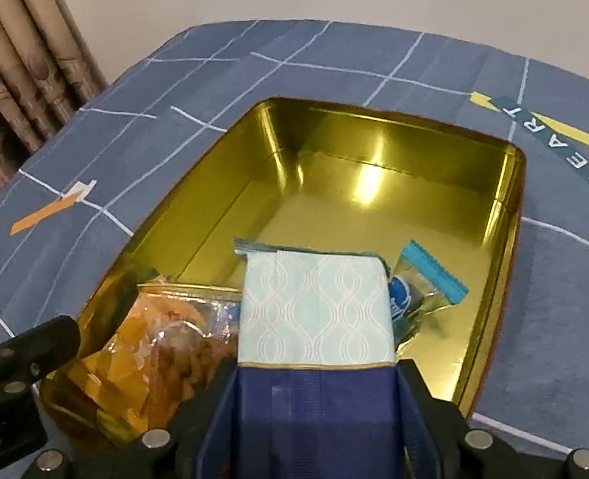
Between the orange packet at <110, 376> and the blue-and-teal packet at <317, 395>, what's the distance in millimetres?
Answer: about 116 millimetres
Give me the depth of the blue-and-teal packet at <317, 395>. Give it in millimetres.
Answer: about 101 millimetres
How far back from the lens is the label reading HEART at <558, 147> in millimetres?
Answer: about 235 millimetres
please estimate depth for the orange packet at <110, 376>
Give it in millimetres.
Answer: about 160 millimetres
Say how far pixel <82, 120> is from pixel <311, 254>. Give it in millimetres.
Answer: about 446 millimetres
please estimate depth for pixel <220, 246>
Give it in millimetres.
Answer: about 234 millimetres
camera to the small blue-ended wrapper at <424, 282> distance pls
Give it in millimetres.
Answer: about 165 millimetres
